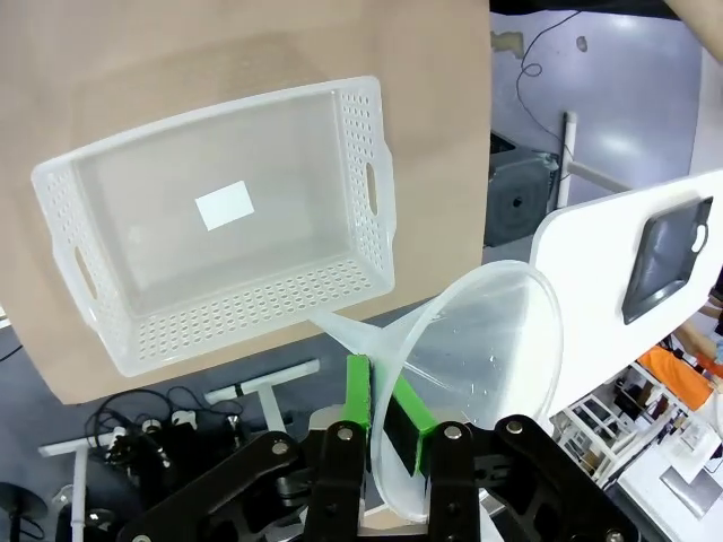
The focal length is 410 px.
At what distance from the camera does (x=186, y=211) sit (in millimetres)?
366

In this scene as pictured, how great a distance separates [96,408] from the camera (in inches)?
53.37

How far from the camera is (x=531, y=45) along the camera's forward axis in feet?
4.598

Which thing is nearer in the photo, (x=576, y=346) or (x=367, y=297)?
(x=367, y=297)

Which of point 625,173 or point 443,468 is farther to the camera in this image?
point 625,173

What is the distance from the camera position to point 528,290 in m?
0.172

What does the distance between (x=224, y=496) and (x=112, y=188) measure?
0.343 m

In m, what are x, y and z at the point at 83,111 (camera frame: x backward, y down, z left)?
(-0.280, -0.147, 0.248)

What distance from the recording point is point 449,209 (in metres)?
0.496

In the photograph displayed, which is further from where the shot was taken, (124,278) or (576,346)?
(576,346)

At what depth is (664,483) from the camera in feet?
11.061

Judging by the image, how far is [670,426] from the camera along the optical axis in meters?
2.839

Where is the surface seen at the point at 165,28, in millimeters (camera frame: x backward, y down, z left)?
(-278, -215, 172)

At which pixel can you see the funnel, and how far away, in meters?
(486, 351), 0.190 meters

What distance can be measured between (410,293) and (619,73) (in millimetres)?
2008

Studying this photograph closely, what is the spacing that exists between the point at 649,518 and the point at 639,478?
1.779ft

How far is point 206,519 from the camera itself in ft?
0.242

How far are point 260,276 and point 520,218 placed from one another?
985 mm
